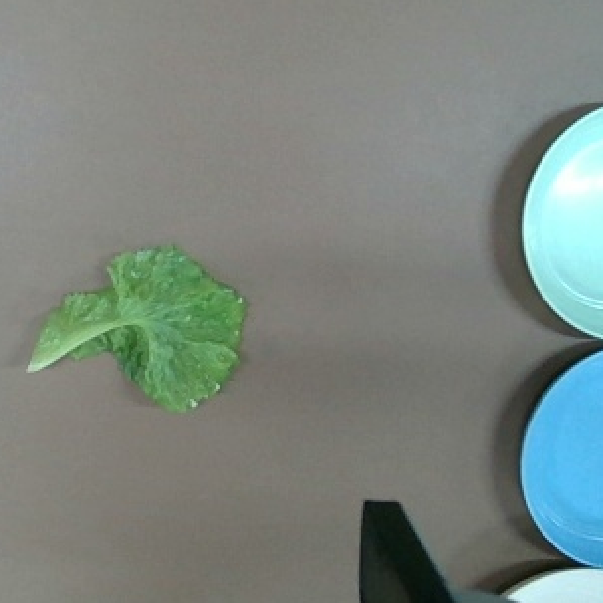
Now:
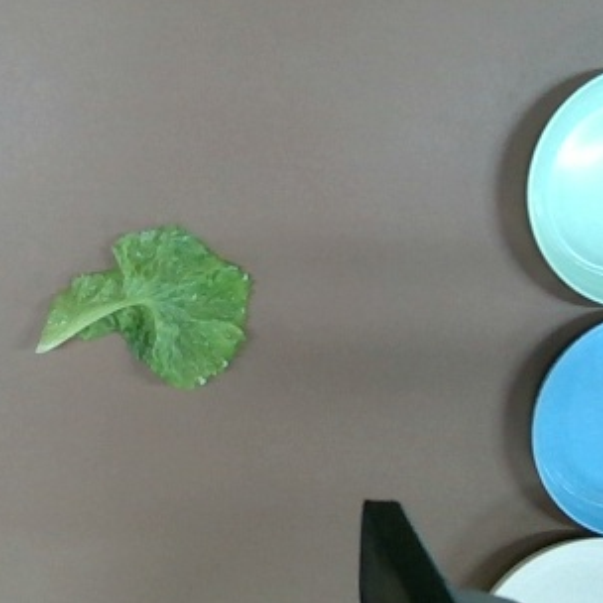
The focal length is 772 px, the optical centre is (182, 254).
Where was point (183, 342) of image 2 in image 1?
[176, 364]
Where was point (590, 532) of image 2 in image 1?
[574, 563]
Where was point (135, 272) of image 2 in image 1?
[130, 292]
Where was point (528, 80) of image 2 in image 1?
[526, 111]
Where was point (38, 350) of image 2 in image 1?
[29, 368]
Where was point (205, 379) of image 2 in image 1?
[197, 402]
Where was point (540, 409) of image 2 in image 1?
[529, 439]
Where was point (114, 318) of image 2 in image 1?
[106, 338]
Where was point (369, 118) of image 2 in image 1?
[369, 144]
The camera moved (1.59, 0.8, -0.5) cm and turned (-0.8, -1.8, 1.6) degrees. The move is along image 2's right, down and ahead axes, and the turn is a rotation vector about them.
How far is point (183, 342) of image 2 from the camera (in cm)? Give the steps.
Match in image 1: (176, 364)
Lens distortion: small
With the camera's turn undone = (176, 364) rotated by (0.8, 1.8, -1.6) degrees = (203, 353)
Shift in x = 203 − 183 = 20 px
Pixels from centre = 203 − 182 = 21 px
Depth = (focal length × move right − pixels from centre × move ahead) ÷ shift = (772 × 1.59 − 21 × (-0.5)) ÷ 20 = (1227.48 − (-10.5)) ÷ 20 = 1237.98 ÷ 20 = 61.9 cm
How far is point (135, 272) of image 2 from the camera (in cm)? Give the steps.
Match in image 1: (130, 292)
Lens distortion: small
With the camera's turn undone = (130, 292) rotated by (0.8, 1.8, -1.6) degrees = (155, 282)
Shift in x = 155 − 135 = 20 px
Pixels from centre = 155 − 182 = -27 px
Depth = (focal length × move right − pixels from centre × move ahead) ÷ shift = (772 × 1.59 − (-27) × (-0.5)) ÷ 20 = (1227.48 − 13.5) ÷ 20 = 1213.98 ÷ 20 = 60.7 cm
